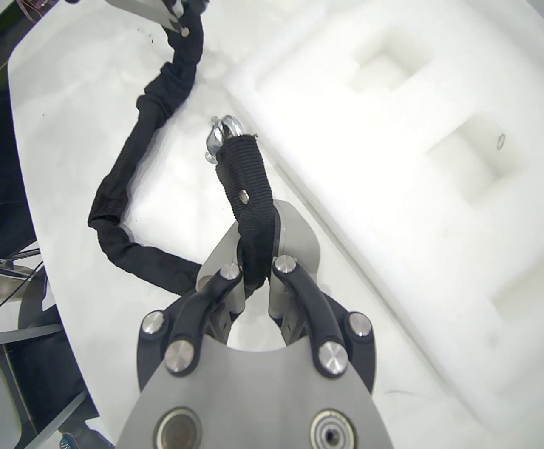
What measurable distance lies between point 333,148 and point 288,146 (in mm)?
33

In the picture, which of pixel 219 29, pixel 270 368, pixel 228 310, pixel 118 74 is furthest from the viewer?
pixel 118 74

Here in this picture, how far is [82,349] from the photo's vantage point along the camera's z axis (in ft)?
0.72

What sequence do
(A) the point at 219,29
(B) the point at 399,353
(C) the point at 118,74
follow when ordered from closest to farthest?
1. (B) the point at 399,353
2. (A) the point at 219,29
3. (C) the point at 118,74

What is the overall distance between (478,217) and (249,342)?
201 millimetres

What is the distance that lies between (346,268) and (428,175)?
0.09 metres

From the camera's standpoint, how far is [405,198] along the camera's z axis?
13.3cm

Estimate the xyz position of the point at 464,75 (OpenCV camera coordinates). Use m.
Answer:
(0.148, -0.104, 0.130)

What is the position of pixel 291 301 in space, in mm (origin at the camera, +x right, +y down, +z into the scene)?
(11, 33, 79)

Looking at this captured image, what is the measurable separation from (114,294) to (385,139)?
0.959ft

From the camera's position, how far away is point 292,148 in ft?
0.46

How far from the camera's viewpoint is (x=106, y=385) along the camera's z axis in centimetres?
21.0

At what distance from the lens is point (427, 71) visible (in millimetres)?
136

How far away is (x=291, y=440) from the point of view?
0.04m

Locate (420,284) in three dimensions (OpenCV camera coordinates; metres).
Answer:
(0.103, 0.043, 0.125)

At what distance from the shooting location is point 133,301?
209 mm

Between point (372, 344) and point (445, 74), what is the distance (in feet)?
0.62

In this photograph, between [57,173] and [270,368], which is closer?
[270,368]

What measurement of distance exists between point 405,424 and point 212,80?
0.36 m

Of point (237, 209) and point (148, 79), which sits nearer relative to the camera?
point (237, 209)

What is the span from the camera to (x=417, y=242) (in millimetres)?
129

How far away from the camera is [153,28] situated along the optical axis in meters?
0.23
